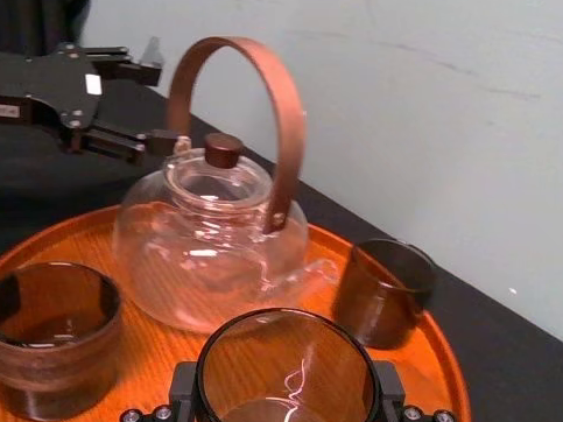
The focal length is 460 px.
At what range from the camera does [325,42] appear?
1.766ft

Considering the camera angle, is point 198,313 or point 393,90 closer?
point 198,313

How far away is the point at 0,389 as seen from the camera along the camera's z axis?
0.223m

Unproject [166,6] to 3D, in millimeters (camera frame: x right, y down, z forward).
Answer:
(-185, -326, 745)

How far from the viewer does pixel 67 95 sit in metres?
0.298

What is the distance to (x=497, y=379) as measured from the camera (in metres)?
0.340

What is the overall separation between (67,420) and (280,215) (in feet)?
0.545

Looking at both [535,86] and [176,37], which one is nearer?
[535,86]

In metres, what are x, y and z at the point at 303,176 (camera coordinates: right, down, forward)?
(0.028, -0.044, 0.606)

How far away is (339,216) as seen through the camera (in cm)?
52.0

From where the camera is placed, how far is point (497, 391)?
330 mm

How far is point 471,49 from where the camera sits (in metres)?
0.425

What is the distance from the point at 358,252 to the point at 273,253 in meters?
0.081

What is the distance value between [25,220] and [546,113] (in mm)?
456

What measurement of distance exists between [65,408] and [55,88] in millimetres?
199

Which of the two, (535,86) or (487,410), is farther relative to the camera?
(535,86)

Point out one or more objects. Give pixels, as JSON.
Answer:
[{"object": "glass", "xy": [286, 385]}]

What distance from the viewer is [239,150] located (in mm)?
305
